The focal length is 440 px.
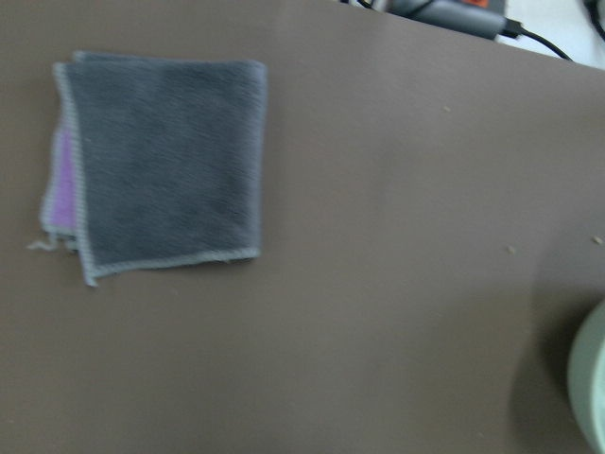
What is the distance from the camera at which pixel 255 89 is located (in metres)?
0.269

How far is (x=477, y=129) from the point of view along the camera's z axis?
0.927 feet

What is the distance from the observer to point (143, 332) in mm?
274

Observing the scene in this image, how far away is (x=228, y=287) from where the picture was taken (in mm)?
276

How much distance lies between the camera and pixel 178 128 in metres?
0.268

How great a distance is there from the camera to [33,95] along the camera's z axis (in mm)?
275

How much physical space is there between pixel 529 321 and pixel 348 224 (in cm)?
13.2

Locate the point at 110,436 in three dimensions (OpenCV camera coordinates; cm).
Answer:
(-12.0, 13.1, 27.1)

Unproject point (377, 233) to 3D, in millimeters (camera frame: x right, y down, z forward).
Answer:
(47, 5, 279)

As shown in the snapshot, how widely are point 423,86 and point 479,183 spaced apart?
72 millimetres

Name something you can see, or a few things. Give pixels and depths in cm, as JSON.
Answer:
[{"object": "purple cloth", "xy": [60, 184], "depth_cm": 26.8}, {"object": "green bowl", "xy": [591, 383], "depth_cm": 23.9}, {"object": "grey cloth", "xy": [171, 161], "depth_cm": 26.8}]

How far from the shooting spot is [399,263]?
10.99 inches

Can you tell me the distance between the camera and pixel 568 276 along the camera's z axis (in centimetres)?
28.2

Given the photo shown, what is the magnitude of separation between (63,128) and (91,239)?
0.072 m

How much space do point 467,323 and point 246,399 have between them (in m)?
0.148
